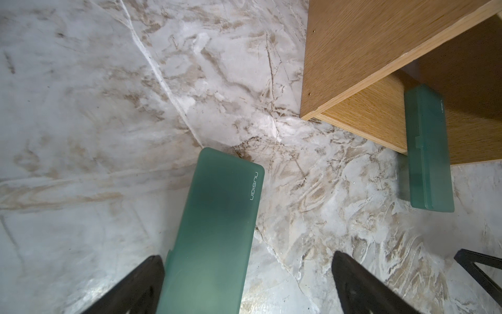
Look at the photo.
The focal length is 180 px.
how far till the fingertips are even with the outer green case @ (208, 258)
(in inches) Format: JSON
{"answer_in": 1.3}
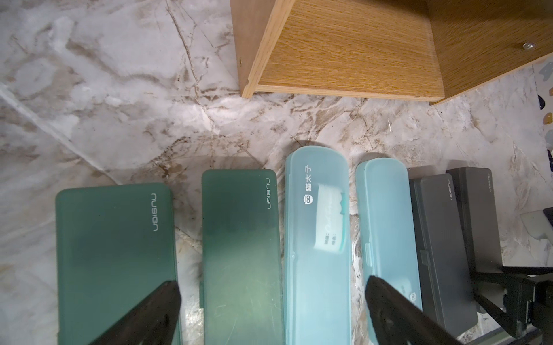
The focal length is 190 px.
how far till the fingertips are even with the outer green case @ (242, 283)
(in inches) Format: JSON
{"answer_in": 1.9}
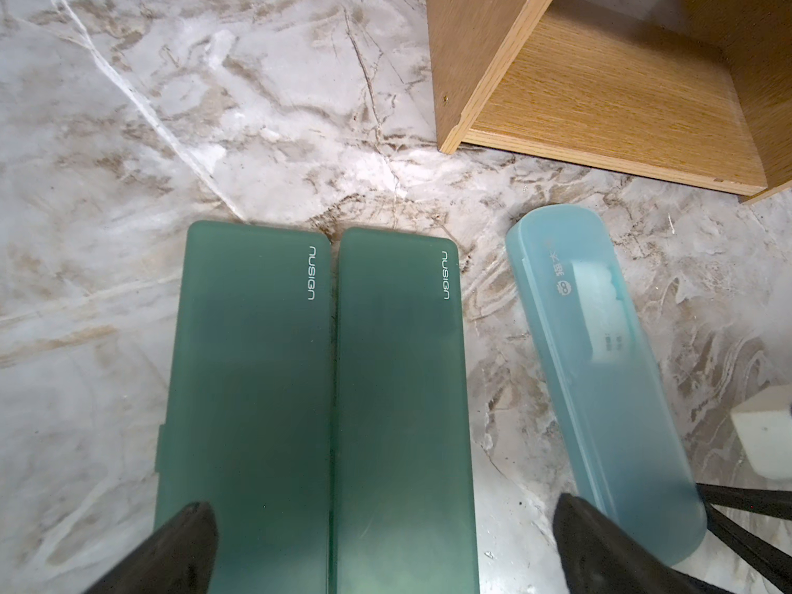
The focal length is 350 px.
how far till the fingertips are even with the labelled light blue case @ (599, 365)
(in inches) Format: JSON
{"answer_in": 4.8}
